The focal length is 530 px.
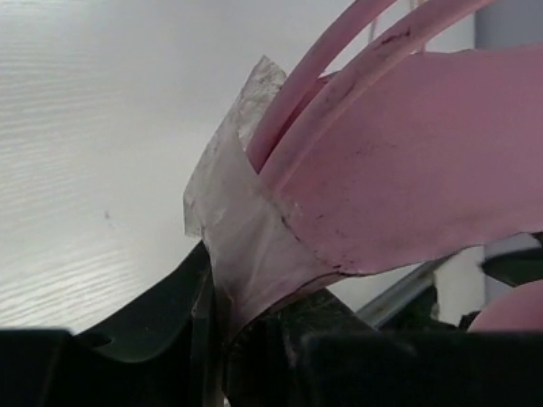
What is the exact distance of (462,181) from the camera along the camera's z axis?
9.0cm

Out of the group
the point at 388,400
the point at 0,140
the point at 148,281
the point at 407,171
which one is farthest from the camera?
the point at 148,281

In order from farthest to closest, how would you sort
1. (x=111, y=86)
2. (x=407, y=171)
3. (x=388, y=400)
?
(x=111, y=86) > (x=407, y=171) > (x=388, y=400)

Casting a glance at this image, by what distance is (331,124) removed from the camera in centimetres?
9.6

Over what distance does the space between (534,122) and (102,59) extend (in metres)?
0.300

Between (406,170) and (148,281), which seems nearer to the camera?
(406,170)

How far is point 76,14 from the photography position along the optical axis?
32.0 cm

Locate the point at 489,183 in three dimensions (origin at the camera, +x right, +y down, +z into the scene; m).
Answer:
(0.037, -0.003, 0.089)

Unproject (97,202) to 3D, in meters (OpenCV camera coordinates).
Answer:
(-0.114, -0.001, 0.346)

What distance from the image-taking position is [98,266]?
1.154 feet

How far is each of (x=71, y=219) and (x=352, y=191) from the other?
0.913ft

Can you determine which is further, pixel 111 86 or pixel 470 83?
pixel 111 86

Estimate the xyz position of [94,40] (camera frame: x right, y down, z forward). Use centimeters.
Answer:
(-11.3, -10.4, 33.1)

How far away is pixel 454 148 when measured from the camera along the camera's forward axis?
9.2 cm

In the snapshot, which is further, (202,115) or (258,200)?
(202,115)

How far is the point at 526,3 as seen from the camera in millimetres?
767

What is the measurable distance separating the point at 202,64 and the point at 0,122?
0.523ft

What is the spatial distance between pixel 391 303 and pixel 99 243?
0.421 meters

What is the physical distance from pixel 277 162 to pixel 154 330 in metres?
0.036

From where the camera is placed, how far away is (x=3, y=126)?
29.5 cm

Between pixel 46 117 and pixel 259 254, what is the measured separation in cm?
26.4

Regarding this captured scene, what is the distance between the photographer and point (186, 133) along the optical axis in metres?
0.397

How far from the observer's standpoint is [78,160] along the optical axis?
0.332 m
